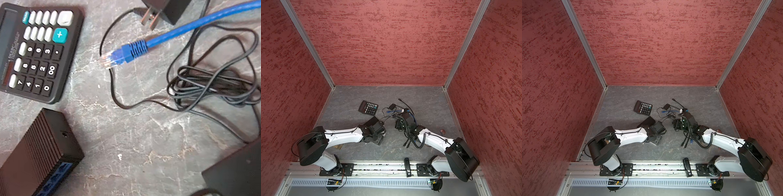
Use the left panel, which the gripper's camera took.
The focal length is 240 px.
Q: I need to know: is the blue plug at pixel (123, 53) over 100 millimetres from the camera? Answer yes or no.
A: yes
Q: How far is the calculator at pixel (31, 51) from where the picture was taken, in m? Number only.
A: 0.324
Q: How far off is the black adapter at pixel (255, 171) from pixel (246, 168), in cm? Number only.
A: 0.5
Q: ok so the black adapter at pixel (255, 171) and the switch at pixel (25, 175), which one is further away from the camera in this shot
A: switch
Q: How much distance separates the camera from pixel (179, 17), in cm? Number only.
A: 22.6
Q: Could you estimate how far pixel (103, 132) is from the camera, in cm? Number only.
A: 24.3
